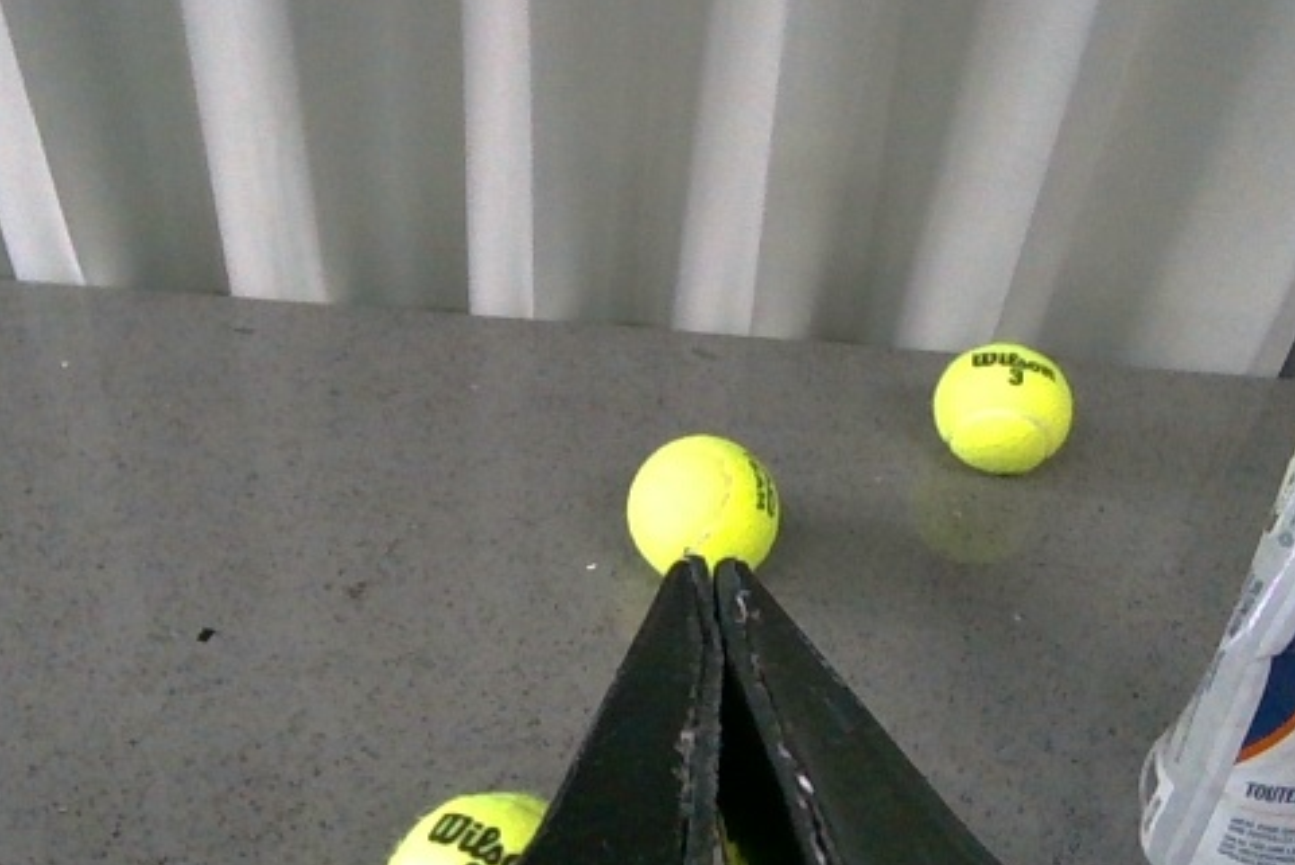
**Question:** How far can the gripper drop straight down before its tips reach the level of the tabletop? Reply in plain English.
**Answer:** The tool tip's height over the tabletop is 26.5 cm.

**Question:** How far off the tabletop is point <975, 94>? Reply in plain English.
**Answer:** Measured up from the tabletop, point <975, 94> is at 16.7 cm.

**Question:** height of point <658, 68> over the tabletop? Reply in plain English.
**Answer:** Point <658, 68> is 16.5 cm above the tabletop.

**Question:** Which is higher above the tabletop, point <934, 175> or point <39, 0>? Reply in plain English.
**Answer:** The one that's higher is point <39, 0>.

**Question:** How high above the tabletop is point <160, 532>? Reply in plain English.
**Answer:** Measured up from the tabletop, point <160, 532> is at 0.0 cm.

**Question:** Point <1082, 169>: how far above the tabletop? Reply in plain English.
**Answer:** Relative to the tabletop, the height of point <1082, 169> is 12.9 cm.

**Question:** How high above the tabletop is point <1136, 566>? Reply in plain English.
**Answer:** Point <1136, 566> is 0.0 cm above the tabletop.

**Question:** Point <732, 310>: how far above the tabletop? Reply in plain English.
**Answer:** Measured up from the tabletop, point <732, 310> is at 1.9 cm.

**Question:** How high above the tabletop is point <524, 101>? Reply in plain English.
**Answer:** Measured up from the tabletop, point <524, 101> is at 14.7 cm.

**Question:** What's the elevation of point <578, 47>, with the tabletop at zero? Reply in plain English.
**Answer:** Point <578, 47> is 17.6 cm above the tabletop.

